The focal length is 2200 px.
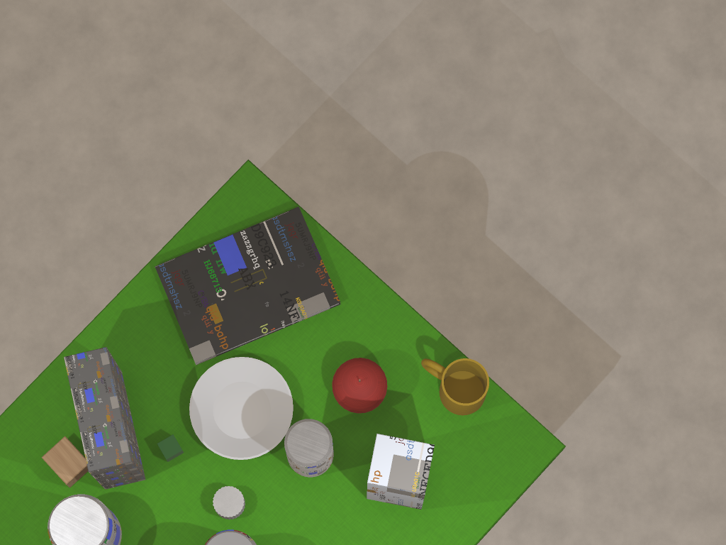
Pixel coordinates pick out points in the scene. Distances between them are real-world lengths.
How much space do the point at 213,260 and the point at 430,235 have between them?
0.736 m

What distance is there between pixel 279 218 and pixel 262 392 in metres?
0.253

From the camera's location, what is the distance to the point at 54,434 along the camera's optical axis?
10.271ft

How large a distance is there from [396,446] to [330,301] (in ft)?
1.000

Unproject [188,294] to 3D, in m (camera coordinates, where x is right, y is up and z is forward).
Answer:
(-0.251, -0.031, 3.159)

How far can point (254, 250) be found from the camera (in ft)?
10.408

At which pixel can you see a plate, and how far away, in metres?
(241, 408), 3.135 metres

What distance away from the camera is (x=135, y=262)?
3.814 m

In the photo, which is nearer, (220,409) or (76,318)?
(220,409)

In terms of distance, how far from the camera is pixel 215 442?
3.112 meters

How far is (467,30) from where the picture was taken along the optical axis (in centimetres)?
390.5

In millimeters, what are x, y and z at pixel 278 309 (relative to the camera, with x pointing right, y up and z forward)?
(-121, -52, 3154)

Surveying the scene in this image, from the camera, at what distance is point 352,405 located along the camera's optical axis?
3083 millimetres

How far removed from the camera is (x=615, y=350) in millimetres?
3781

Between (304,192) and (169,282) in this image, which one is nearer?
(169,282)

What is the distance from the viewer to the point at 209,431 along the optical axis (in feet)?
10.233

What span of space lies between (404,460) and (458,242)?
945mm

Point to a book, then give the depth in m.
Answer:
[247,285], 3.161 m

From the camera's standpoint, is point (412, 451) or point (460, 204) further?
point (460, 204)
